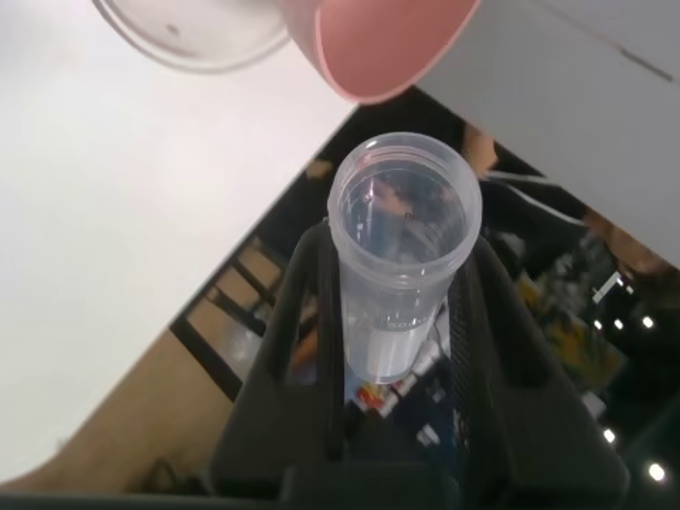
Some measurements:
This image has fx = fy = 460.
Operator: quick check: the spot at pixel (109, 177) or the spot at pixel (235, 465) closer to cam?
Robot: the spot at pixel (235, 465)
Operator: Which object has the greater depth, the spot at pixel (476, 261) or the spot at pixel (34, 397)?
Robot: the spot at pixel (34, 397)
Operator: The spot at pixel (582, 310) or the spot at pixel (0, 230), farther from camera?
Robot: the spot at pixel (582, 310)
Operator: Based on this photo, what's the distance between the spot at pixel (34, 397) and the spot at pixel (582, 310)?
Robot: 313.0 cm
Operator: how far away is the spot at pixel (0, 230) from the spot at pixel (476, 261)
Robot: 23.4 cm
